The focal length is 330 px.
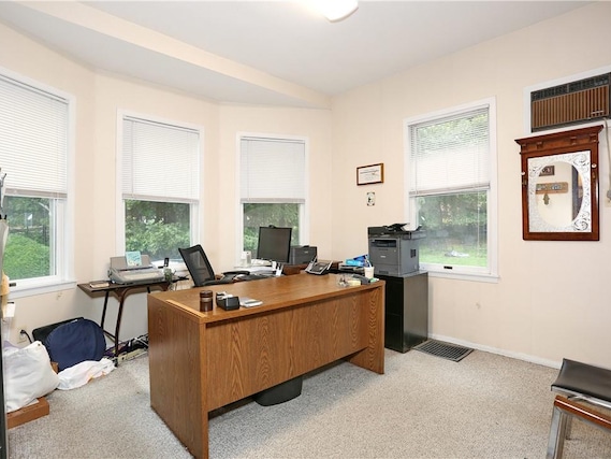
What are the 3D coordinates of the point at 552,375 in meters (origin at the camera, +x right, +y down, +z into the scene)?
(2.04, 1.21, 2.75)

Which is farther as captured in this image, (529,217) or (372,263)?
(372,263)

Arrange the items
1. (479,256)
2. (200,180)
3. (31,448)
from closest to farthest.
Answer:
(31,448), (479,256), (200,180)

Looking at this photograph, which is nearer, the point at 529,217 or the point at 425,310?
the point at 529,217

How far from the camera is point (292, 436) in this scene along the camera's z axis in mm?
1993

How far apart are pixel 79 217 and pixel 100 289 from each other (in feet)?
2.51

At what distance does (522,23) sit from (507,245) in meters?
1.98

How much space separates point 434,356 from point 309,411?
1.50 metres

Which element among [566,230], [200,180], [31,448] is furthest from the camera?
[200,180]

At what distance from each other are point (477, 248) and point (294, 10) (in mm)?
2788

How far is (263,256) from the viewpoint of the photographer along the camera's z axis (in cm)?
385

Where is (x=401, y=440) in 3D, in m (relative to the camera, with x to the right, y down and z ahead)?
(0.56, 1.24, 1.96)

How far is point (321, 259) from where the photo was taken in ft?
15.0

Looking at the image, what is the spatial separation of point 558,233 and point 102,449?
363 cm

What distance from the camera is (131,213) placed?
3.54 meters

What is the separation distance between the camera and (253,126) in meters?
4.29

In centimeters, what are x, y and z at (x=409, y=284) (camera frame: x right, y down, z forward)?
(104, 54, 332)

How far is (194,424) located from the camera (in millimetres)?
1800

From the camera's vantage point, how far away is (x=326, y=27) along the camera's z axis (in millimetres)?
2988

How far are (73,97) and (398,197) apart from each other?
11.1 feet

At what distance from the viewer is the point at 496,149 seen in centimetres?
318

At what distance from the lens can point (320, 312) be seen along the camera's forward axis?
7.98 feet
